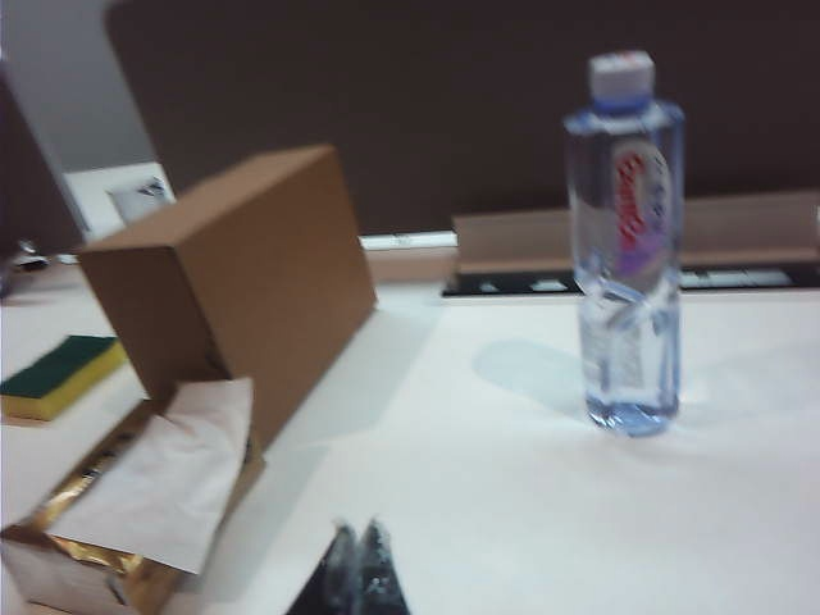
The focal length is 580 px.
Tell me whether the bottle seen at [624, 140] is left or right of the end effector.
right
